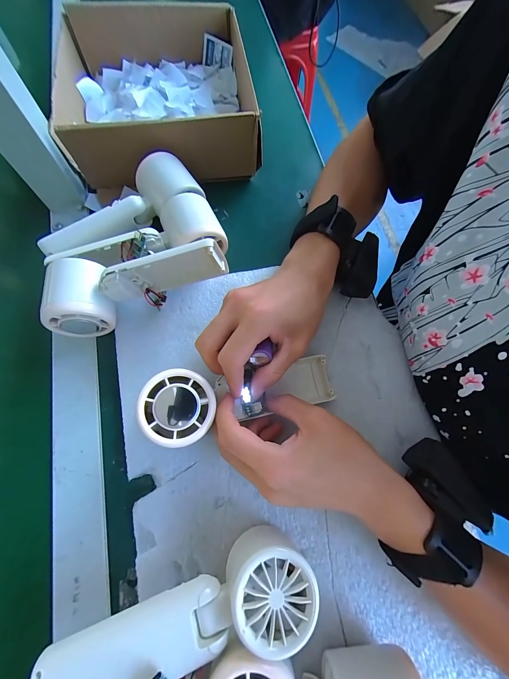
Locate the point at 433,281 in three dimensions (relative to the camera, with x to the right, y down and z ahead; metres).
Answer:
(0.149, -0.047, 0.224)

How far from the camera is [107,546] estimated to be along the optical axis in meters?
0.220

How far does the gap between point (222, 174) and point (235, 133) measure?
0.169 ft

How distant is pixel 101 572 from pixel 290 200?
0.417 metres

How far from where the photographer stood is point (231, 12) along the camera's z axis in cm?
33.8

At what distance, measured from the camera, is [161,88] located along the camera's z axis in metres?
0.343

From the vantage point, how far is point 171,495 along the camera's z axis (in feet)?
0.728

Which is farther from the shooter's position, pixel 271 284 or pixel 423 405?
pixel 423 405

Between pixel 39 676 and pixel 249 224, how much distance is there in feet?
1.270

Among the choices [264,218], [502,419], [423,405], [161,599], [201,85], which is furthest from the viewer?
[201,85]

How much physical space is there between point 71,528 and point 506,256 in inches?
15.46

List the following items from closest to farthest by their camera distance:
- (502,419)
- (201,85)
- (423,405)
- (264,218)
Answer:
(502,419) → (423,405) → (264,218) → (201,85)

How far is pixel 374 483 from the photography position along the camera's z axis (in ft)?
0.574

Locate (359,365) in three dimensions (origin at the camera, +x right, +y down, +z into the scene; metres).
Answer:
(0.104, 0.026, 0.265)

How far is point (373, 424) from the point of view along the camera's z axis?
250 mm

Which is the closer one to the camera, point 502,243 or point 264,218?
point 502,243

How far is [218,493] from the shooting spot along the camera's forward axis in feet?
0.746

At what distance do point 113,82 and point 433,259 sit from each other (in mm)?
454

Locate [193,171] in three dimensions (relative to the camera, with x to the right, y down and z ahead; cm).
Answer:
(-7.1, -19.8, 32.7)

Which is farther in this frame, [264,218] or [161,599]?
[264,218]

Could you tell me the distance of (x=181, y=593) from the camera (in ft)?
0.566

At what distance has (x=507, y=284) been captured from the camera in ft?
0.620

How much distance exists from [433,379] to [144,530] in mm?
277
